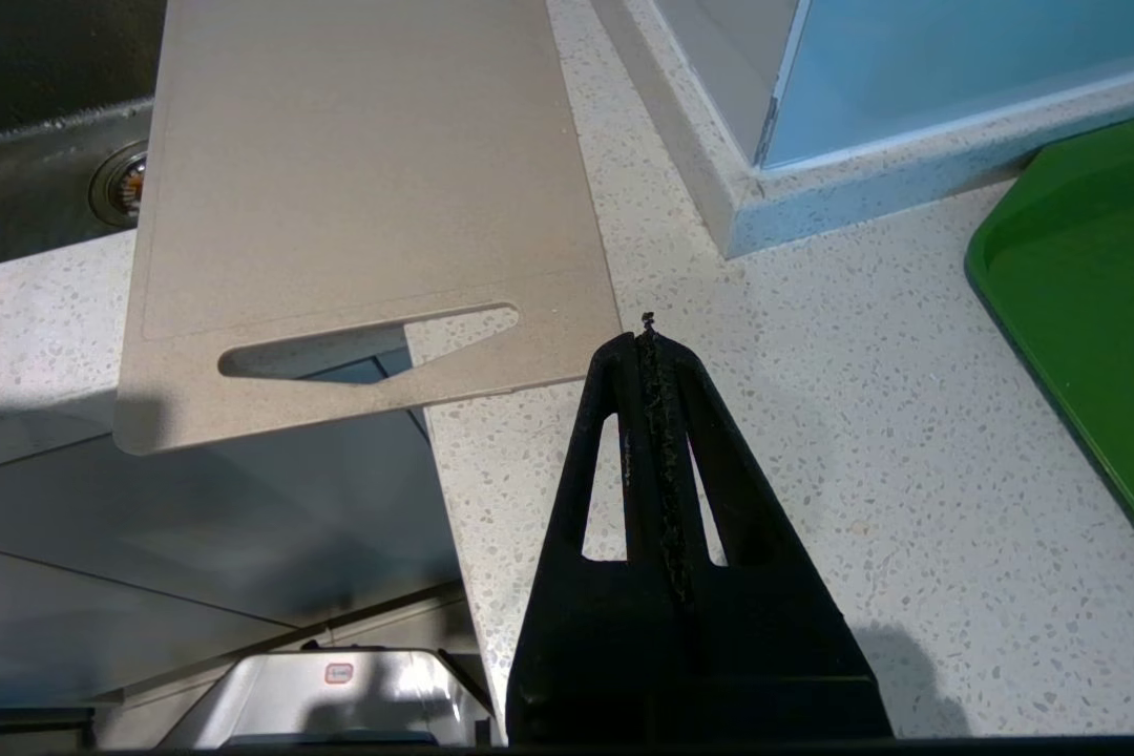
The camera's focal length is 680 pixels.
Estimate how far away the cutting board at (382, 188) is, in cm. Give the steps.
Actual size ~ 24.6 cm
Edge pixels: (139, 230), (580, 155)
Size in the image = sqrt((580 - 139)**2 + (230 - 155)**2) = 447 px
Distance = focal length * actual size / size in the image = 680 * 24.6 / 447 = 37.4 cm
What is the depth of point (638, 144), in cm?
37.9
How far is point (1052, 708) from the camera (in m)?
0.26
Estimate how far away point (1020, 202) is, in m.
0.33
